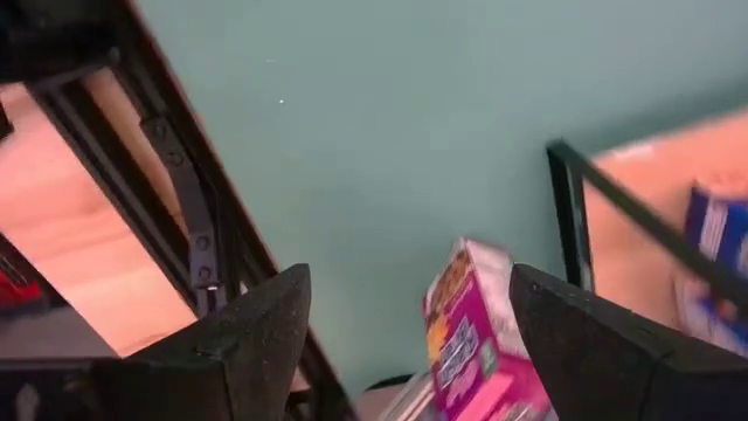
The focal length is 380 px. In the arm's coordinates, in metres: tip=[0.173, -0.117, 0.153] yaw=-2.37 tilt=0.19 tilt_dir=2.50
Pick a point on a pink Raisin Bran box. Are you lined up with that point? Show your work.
Pink Raisin Bran box: pixel (484, 375)
Spot straight below the gripper: (386, 118)
Offset right in the image ≈ 0.050 m
Offset up in the image ≈ -0.110 m
Image right, in the arm's axes = (cos(yaw), sin(yaw)) = (cos(-2.37), sin(-2.37)) = (-0.717, -0.697)
Image up, in the arm's axes = (-sin(yaw), cos(yaw)) = (0.697, -0.717)
Move = offset right × image right + offset up × image up = 0.050 × (-0.717, -0.697) + (-0.110) × (0.697, -0.717) = (-0.113, 0.044) m
New position = tip + move = (0.173, -0.117) + (-0.113, 0.044) = (0.060, -0.073) m
Length of the move = √((-0.113)² + 0.044²) = 0.121 m
Lined up (within 0.02 m)? 0.121 ≥ 0.02, so no
